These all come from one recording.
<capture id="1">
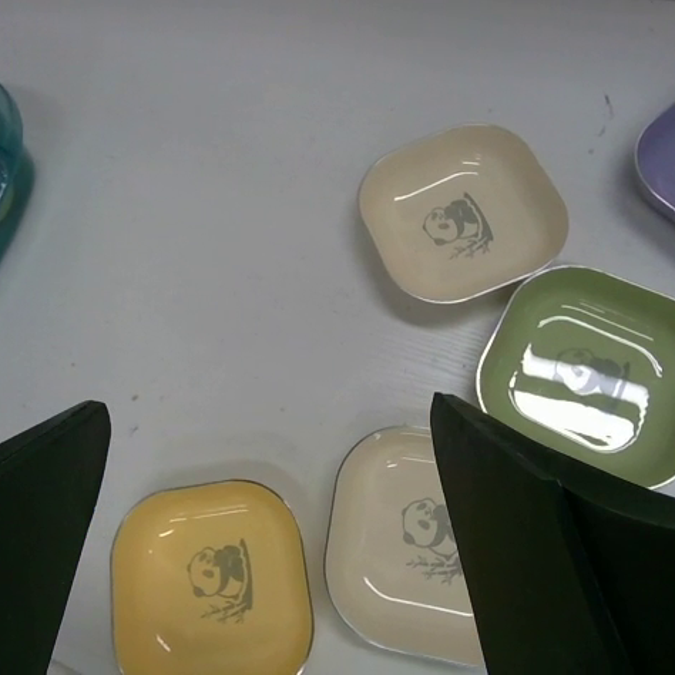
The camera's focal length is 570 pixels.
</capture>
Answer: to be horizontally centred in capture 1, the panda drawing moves right.
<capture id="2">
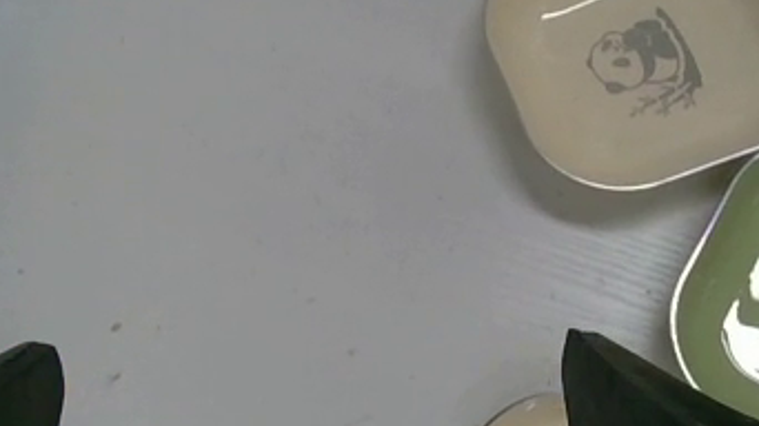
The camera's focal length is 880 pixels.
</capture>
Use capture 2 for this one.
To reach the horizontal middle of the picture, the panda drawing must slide left.
